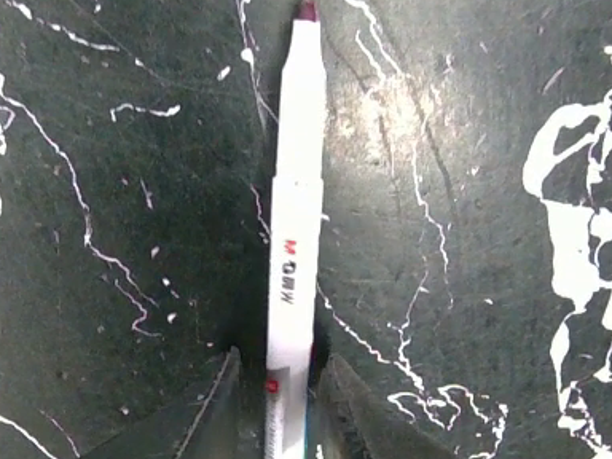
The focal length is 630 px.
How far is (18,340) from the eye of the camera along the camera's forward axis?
13.6 cm

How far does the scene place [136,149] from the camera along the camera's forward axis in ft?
0.402

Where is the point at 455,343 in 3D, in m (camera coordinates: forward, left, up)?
(0.152, -0.036, -0.028)

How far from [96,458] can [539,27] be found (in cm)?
10.9

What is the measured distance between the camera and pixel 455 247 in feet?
0.462

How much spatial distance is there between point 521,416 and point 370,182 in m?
0.081

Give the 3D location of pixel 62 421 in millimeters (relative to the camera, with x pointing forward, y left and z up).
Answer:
(147, 59, -47)

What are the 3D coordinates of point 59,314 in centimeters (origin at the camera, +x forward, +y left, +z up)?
(13.5, 5.4, -1.9)

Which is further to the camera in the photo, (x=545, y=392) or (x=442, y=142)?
(x=545, y=392)

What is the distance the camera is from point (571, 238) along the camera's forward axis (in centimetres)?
14.4

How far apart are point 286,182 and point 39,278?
5.7 cm

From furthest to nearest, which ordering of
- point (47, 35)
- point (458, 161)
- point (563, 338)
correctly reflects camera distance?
point (563, 338) → point (458, 161) → point (47, 35)

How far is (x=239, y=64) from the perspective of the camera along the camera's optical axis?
11.9 centimetres

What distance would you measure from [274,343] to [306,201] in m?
0.034

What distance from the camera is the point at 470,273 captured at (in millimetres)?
144

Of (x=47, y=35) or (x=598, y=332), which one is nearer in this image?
(x=47, y=35)

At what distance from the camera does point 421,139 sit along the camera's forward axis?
130 millimetres

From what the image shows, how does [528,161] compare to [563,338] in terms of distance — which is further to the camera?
[563,338]

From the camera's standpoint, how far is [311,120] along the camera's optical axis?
12.1 cm

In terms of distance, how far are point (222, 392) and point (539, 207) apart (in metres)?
0.079

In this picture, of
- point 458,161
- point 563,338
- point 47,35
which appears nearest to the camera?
point 47,35

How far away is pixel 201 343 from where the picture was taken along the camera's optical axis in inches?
5.59
